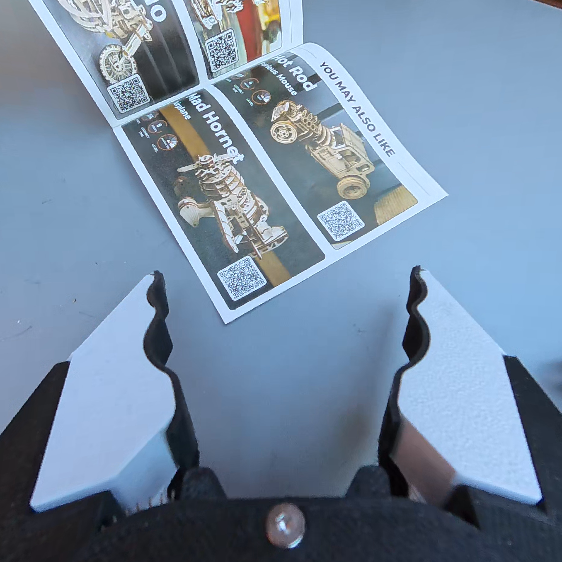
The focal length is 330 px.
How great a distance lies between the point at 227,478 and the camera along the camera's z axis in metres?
0.14

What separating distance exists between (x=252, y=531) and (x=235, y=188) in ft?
0.56

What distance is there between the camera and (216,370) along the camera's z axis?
153mm

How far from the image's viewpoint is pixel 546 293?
0.16 m

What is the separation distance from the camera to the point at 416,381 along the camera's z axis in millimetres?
77

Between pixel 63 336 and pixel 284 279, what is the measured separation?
110 millimetres

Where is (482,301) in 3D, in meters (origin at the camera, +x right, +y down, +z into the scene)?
(0.099, 0.011, 0.161)

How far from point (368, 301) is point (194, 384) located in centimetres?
9.1

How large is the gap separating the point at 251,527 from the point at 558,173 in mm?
236

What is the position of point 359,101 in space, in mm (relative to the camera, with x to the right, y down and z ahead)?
(48, -109, 208)

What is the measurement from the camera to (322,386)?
148 millimetres

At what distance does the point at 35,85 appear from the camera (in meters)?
0.23

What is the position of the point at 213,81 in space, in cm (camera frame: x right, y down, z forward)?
(-4.4, -12.9, 22.5)

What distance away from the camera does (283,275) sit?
0.561 ft

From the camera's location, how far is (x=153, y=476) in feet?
0.22

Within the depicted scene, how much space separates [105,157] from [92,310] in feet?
0.32

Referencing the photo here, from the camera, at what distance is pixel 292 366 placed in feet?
0.50
